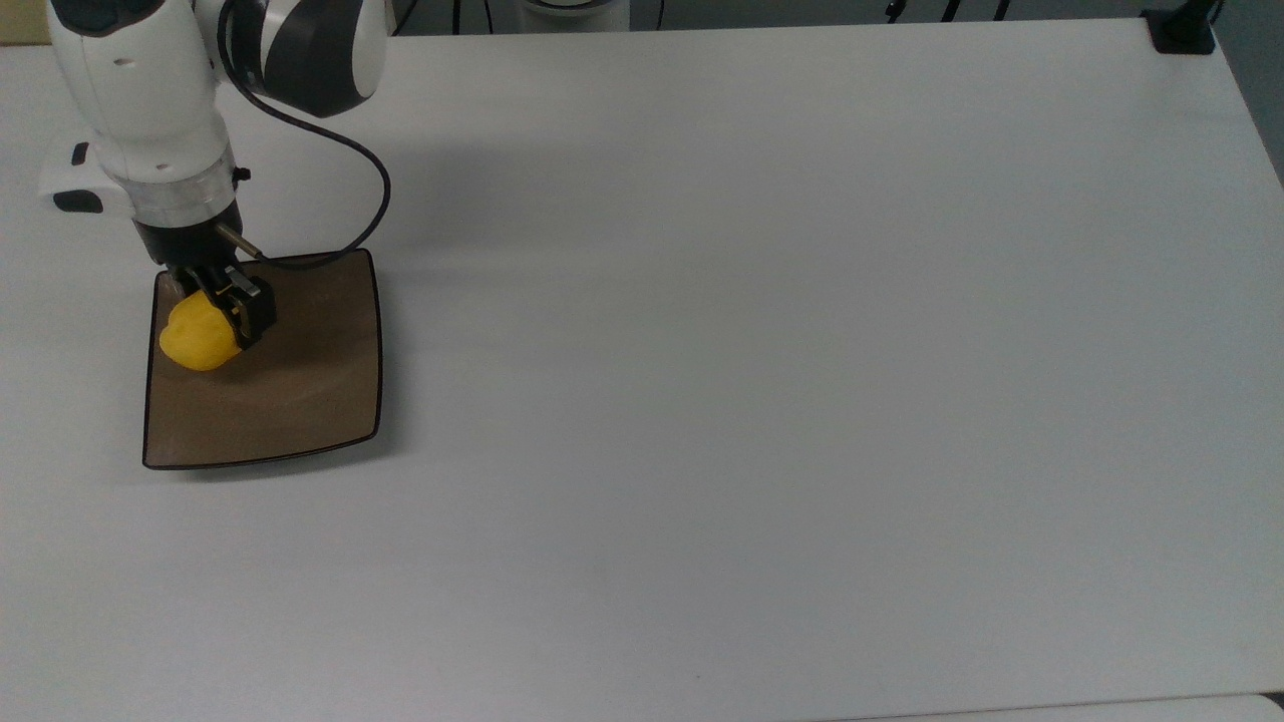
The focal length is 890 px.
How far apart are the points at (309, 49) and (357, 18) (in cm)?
4.0
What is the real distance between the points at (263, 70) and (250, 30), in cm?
2.7
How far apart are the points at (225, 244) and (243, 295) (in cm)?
4.3
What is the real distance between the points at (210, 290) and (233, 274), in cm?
3.0
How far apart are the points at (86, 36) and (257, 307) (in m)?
0.26
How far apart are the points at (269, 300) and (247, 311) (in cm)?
2.2
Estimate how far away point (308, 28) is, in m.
0.60
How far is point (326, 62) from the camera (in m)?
0.61
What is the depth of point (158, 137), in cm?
58.3
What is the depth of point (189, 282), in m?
0.80
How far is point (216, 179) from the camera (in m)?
0.64
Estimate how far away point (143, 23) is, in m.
0.53
